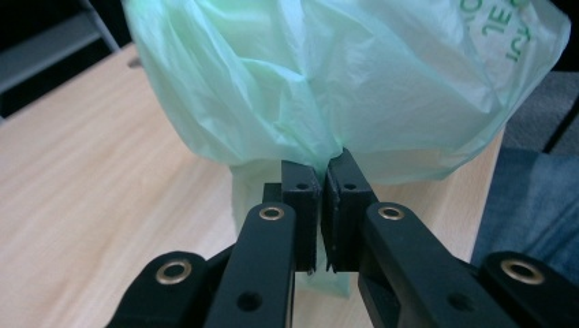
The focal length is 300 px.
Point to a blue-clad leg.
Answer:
(533, 211)

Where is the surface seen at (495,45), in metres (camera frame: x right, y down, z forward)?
(0.088, -0.051, 0.126)

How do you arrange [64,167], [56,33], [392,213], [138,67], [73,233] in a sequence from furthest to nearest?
[56,33], [138,67], [64,167], [73,233], [392,213]

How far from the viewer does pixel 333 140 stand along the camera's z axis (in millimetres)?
106

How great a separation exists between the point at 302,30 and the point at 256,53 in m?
0.018

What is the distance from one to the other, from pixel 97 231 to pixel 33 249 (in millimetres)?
59

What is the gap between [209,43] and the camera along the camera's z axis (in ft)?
0.323

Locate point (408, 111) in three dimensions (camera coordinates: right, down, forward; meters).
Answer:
(0.045, -0.020, 0.112)

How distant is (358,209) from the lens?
83 mm

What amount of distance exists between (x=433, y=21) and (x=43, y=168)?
0.414m

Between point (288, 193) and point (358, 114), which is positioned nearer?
point (288, 193)

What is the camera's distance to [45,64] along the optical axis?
5.399ft

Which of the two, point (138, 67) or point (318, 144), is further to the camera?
point (138, 67)

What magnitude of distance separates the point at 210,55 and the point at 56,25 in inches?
84.42

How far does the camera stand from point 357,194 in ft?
0.269

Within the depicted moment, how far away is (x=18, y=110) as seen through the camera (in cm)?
174.8

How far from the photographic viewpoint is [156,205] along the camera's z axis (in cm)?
27.0

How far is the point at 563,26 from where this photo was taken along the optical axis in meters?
0.142
